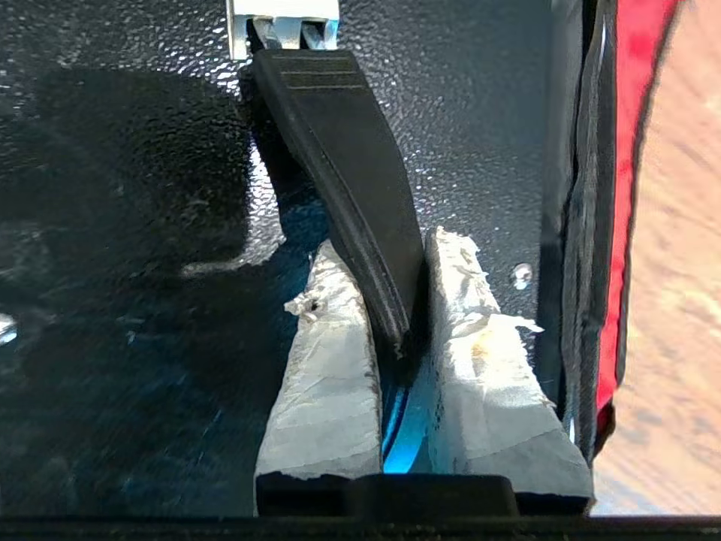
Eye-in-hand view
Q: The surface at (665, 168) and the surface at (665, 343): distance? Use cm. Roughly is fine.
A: 13 cm
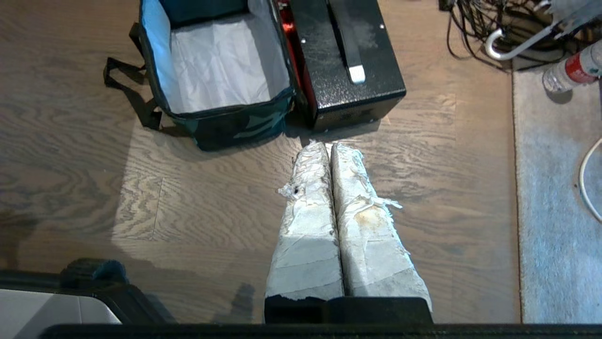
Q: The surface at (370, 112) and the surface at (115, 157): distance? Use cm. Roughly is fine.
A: 52 cm
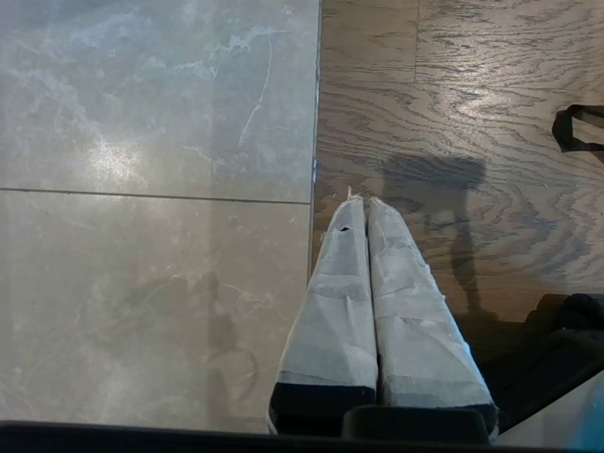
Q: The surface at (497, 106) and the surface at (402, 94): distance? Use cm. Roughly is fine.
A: 12 cm
